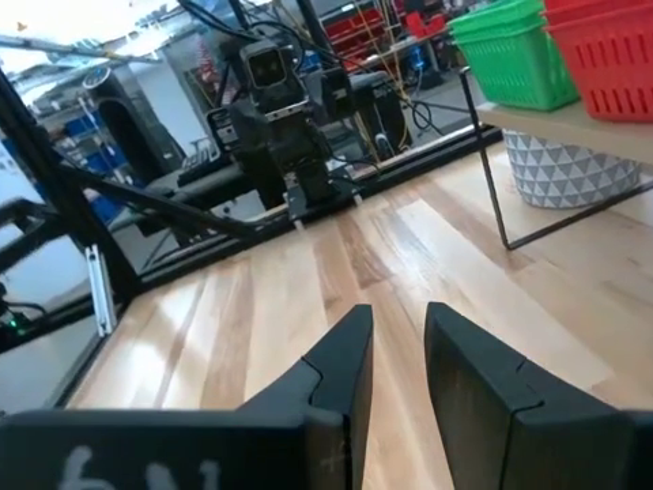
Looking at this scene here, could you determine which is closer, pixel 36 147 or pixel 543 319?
pixel 543 319

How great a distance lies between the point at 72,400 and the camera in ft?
1.751

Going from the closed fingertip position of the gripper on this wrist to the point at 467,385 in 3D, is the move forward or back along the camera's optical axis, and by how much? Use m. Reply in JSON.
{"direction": "back", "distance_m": 0.030}

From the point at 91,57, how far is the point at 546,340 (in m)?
4.309

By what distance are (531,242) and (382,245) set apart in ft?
0.613

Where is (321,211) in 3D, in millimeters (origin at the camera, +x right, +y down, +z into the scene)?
(-7, -57, 753)

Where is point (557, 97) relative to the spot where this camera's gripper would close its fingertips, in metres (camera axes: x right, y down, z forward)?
(0.135, -0.117, 0.172)

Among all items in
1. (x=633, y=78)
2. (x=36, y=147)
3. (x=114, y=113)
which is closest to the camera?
(x=633, y=78)

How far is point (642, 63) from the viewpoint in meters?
0.191

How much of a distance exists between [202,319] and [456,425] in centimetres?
53.7

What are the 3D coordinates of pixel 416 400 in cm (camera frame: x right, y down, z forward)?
(6.7, 11.5, 31.8)

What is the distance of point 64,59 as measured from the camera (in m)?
3.667

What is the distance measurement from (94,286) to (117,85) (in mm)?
1349

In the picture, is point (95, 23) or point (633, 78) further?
point (95, 23)

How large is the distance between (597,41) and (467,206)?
1.205ft

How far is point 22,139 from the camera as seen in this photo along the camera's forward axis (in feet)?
2.250

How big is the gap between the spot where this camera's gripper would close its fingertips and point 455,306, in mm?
304

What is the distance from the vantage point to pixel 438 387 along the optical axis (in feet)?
0.317

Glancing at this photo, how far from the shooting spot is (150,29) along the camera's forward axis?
375.9cm

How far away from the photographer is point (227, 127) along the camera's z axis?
1.953 ft

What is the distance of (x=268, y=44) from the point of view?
55.8 cm

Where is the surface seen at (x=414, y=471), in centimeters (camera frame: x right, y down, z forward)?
(5.5, 14.2, 27.0)

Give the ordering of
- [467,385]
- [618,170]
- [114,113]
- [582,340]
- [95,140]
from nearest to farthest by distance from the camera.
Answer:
[467,385] < [582,340] < [618,170] < [114,113] < [95,140]

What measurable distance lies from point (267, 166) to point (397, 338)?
812 millimetres

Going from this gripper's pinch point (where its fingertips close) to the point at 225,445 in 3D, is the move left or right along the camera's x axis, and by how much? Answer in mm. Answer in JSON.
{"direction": "left", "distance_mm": 25}

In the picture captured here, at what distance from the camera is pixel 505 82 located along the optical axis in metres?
0.313

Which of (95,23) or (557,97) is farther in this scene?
(95,23)
